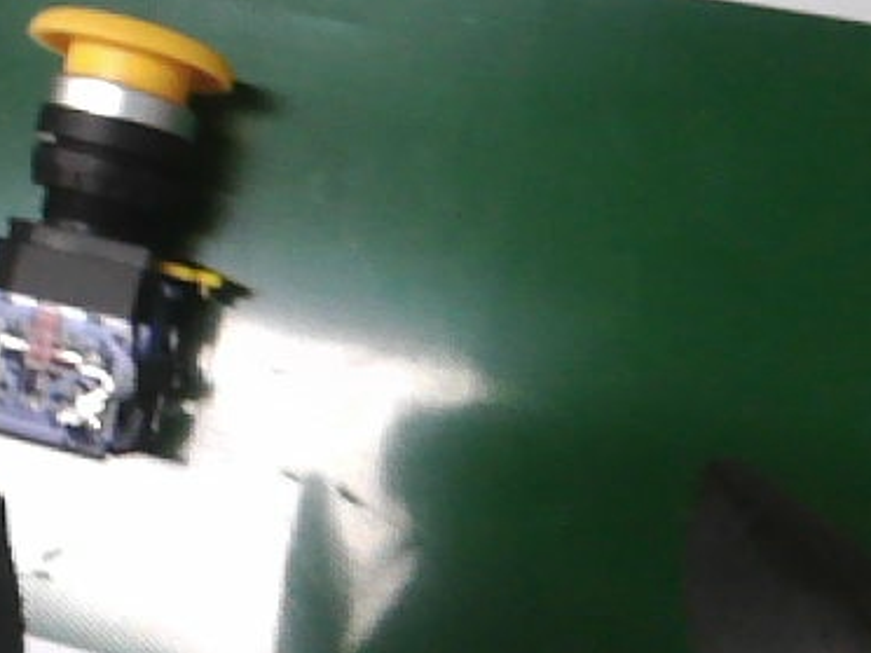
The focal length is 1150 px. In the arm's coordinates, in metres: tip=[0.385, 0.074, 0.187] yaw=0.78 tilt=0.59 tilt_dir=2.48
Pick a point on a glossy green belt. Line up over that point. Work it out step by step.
Glossy green belt: at (574, 242)
Spot straight below the gripper: (416, 540)
Gap right in the picture ≈ 0.034 m
Gap up in the picture ≈ 0.057 m
Picture right, in the arm's axes = (cos(yaw), sin(yaw)) = (cos(0.78), sin(0.78)) = (0.711, 0.703)
Picture up, in the arm's axes = (-sin(yaw), cos(yaw)) = (-0.703, 0.711)
Move = gap right * picture right + gap up * picture up = 0.034 * (0.711, 0.703) + 0.057 * (-0.703, 0.711) = (-0.016, 0.064) m
Target = tip + move = (0.385, 0.074) + (-0.016, 0.064) = (0.369, 0.138) m
Length of the move = sqrt((-0.016)^2 + 0.064^2) = 0.066 m
Lined up already (within 0.02 m)? 0.066 >= 0.02, so no
